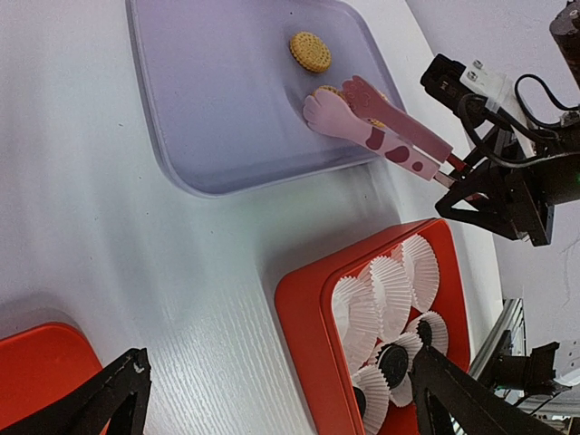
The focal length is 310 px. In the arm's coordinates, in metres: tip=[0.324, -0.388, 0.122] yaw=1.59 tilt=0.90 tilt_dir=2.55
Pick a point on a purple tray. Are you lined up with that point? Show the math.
Purple tray: pixel (224, 85)
Where the gripper would land, going straight down: (177, 330)
Offset right in the image ≈ 0.019 m
Offset up in the image ≈ 0.186 m
Image right, in the arm's axes = (cos(yaw), sin(yaw)) = (cos(1.59), sin(1.59)) = (-0.019, 1.000)
Image up, in the arm's axes = (-sin(yaw), cos(yaw)) = (-1.000, -0.019)
Move = offset right × image right + offset up × image up = 0.019 × (-0.019, 1.000) + 0.186 × (-1.000, -0.019) = (-0.186, 0.015) m
Goal = tip + move = (0.324, -0.388) + (-0.186, 0.015) = (0.138, -0.373) m
Length of the move = √((-0.186)² + 0.015²) = 0.187 m
Lined up (within 0.02 m)? 0.187 ≥ 0.02, so no
